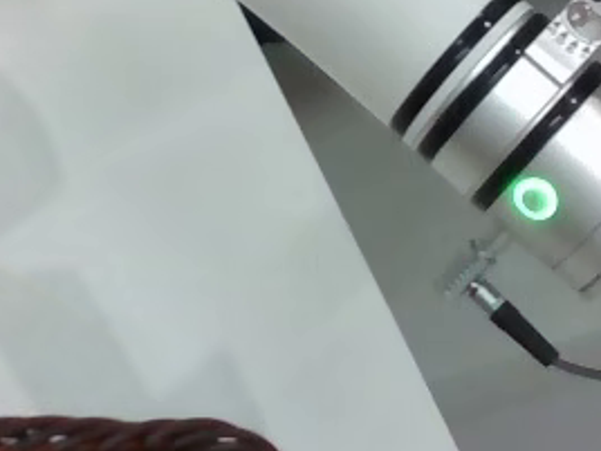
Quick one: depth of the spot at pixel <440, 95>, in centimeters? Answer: About 44.8 cm.
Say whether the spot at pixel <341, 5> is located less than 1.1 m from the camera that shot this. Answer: Yes.
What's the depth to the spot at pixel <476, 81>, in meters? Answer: About 0.445 m.
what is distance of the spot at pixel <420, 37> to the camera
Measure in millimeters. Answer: About 448 mm.
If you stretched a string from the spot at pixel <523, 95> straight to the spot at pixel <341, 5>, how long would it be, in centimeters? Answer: About 6.7 cm.
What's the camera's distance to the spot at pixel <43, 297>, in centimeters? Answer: About 71.8 cm.
